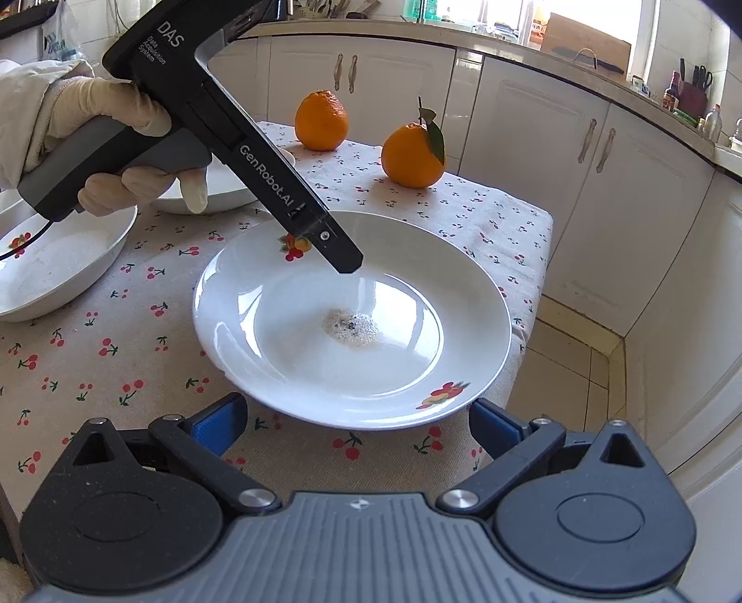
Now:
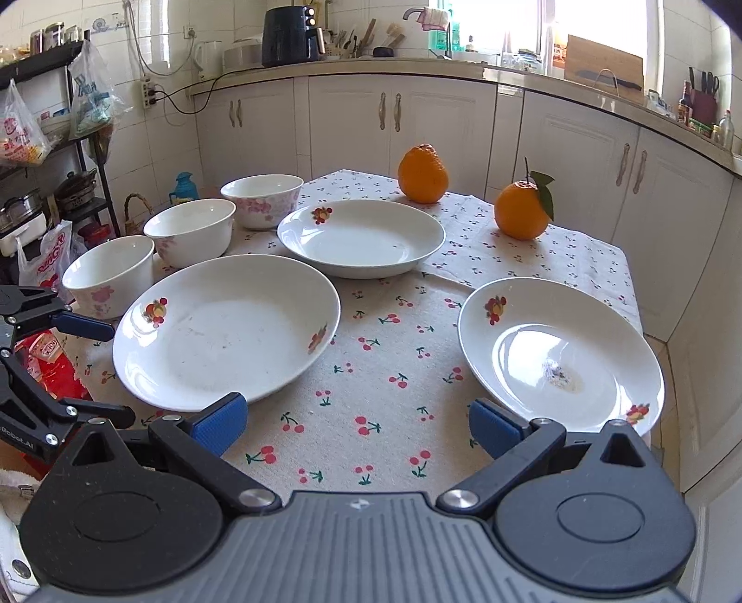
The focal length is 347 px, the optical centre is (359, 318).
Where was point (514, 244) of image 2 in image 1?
[397, 190]
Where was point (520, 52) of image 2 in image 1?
[496, 24]
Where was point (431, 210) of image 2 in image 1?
[321, 157]
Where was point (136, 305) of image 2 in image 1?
[6, 238]
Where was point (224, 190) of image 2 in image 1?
hidden
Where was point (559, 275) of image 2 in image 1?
[437, 223]
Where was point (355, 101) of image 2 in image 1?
[312, 62]
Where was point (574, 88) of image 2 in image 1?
[542, 57]
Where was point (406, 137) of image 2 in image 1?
[358, 99]
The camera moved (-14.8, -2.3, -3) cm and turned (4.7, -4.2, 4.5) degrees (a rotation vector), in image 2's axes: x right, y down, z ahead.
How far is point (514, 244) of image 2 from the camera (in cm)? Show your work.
In image 1: (397, 190)
Lens distortion: too large to triangulate
Depth ≈ 43.2 cm
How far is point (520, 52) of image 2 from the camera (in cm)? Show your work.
In image 1: (496, 24)
Lens distortion: too large to triangulate
Depth ≈ 99.6 cm
